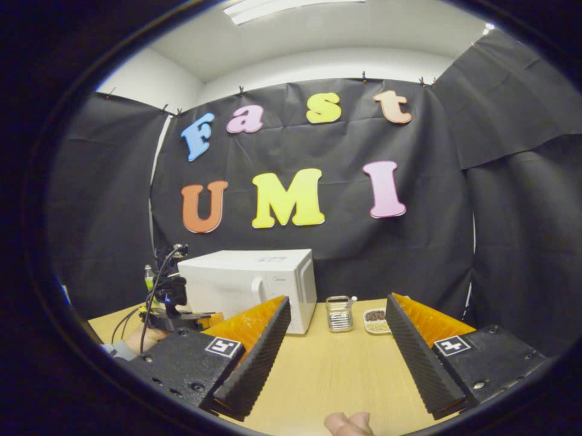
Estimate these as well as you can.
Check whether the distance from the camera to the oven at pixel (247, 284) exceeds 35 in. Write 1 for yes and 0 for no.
0
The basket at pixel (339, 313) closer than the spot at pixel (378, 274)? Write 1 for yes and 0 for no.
1
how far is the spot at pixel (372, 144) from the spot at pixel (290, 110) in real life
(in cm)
approximately 50.6 cm
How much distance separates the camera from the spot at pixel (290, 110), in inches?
approximately 37.1 in
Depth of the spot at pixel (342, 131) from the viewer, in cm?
approximately 88.2 cm
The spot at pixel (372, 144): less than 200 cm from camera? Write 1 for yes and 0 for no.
1
